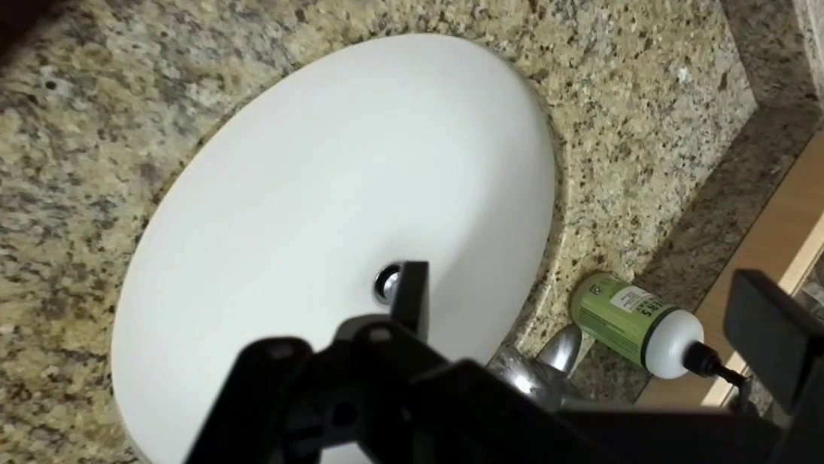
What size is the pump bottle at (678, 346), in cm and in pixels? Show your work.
True size ≈ 18.1 cm
Edge pixels: (573, 294), (745, 380)
Apparent size = √((745 - 573)² + (380 - 294)²) = 192 px
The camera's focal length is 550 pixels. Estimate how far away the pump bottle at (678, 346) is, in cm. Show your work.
Distance from the camera = focal length × true size / apparent size = 550 × 18.1 / 192 = 51.8 cm
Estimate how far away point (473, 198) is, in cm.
50.6
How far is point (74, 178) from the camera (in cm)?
30.5
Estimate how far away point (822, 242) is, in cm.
56.3
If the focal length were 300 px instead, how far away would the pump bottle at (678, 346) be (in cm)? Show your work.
Distance from the camera = focal length × true size / apparent size = 300 × 18.1 / 192 = 28.3 cm
